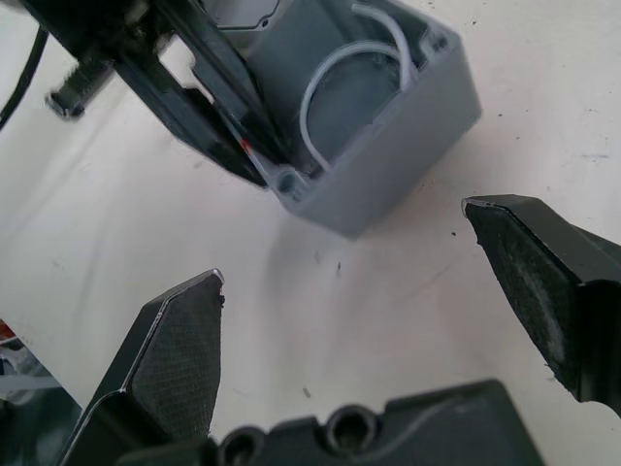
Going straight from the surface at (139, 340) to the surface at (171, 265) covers 0.116 metres.
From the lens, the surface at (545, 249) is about 0.068 metres away.
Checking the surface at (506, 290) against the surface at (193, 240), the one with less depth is the surface at (506, 290).
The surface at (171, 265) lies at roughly 0.182 metres from the camera.
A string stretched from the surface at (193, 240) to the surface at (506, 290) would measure 0.139 metres.
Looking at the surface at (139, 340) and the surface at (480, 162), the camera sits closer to the surface at (139, 340).
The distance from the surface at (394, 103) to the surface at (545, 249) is 0.060 metres.
